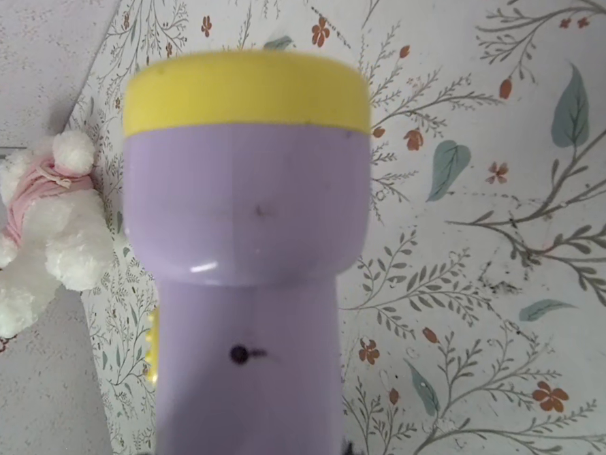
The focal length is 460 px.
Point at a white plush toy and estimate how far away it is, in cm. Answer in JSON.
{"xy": [52, 245], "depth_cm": 50.7}
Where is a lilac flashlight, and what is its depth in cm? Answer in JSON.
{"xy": [247, 129], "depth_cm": 7.3}
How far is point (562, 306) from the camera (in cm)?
21.1
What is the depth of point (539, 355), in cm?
22.0
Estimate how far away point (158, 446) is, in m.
0.084
